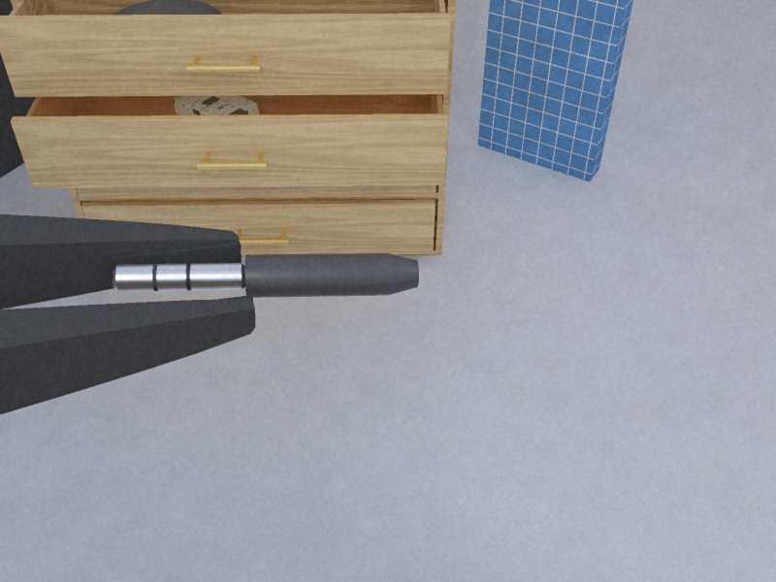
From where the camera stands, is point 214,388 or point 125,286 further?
point 214,388

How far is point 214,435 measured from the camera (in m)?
1.351

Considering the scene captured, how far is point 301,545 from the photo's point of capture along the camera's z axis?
1.212 meters

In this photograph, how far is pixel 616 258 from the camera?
1.654 m

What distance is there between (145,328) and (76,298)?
1484mm

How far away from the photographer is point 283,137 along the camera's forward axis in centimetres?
128.1

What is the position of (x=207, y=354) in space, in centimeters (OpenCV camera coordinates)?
(-30.6, 10.7, 147.4)

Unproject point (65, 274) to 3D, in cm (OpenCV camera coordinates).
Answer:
(-7.5, -0.4, 20.2)

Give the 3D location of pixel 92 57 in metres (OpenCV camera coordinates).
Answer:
(-0.418, -0.330, 1.233)

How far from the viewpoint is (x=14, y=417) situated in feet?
4.512

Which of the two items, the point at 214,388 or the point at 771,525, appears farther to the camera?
the point at 214,388

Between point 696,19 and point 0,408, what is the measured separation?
249.8 centimetres

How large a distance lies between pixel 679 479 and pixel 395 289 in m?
1.200

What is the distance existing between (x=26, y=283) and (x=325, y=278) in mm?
69

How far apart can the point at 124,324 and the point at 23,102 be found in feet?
5.995

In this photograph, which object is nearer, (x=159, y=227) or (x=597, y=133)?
(x=159, y=227)

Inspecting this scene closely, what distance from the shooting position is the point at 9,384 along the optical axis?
0.177 m

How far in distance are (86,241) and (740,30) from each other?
2.455 metres

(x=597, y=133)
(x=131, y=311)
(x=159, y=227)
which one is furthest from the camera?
(x=597, y=133)

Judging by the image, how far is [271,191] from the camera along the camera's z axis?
5.043ft

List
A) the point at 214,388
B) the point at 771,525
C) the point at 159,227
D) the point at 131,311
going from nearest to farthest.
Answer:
the point at 131,311 < the point at 159,227 < the point at 771,525 < the point at 214,388

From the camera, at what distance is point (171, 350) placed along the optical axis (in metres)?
0.189

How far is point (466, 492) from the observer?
50.20 inches
